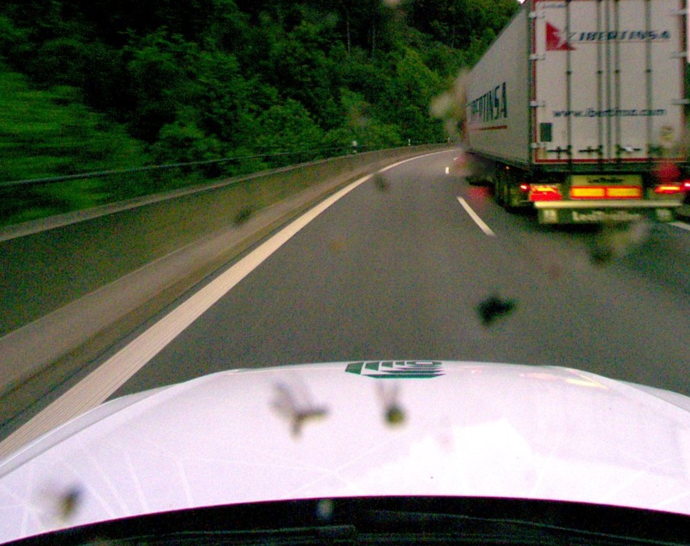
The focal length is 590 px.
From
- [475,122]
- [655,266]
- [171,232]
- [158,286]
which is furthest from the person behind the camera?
[475,122]

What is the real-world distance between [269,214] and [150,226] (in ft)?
13.9

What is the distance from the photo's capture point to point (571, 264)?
715 centimetres

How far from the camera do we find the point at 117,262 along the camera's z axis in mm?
6364

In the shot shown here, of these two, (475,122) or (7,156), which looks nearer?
(7,156)

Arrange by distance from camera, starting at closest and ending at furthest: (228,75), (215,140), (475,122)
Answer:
(475,122) → (215,140) → (228,75)

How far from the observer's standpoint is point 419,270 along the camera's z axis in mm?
6990

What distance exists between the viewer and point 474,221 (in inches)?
431

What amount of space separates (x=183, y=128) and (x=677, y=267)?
64.9m

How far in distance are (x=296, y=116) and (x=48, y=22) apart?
1208 inches

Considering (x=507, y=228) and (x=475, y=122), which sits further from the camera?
(x=475, y=122)

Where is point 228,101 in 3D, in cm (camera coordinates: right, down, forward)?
(-1457, -2084, 7192)

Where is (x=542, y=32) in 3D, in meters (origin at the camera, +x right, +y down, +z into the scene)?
(2.97, -3.49, 8.14)

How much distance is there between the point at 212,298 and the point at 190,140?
62.0m

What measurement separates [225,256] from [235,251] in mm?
354

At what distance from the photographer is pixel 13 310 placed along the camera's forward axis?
478 cm

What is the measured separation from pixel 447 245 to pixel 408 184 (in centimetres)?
1230

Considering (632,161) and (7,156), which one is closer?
(632,161)

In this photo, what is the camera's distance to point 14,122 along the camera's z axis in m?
16.1

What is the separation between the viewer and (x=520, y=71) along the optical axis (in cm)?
987

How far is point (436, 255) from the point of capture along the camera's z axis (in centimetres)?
787

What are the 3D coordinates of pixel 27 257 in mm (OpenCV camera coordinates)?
(-2484, -153, 4911)

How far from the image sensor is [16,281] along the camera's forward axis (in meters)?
4.80
